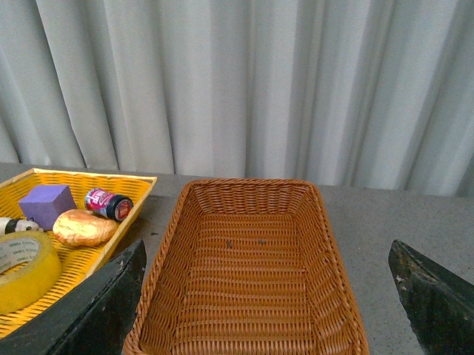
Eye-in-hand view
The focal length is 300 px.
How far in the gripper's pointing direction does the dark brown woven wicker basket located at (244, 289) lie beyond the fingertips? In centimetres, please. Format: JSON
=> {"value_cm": 19.4}
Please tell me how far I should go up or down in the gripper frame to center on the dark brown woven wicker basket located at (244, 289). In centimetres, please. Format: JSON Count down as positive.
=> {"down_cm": 25.5}
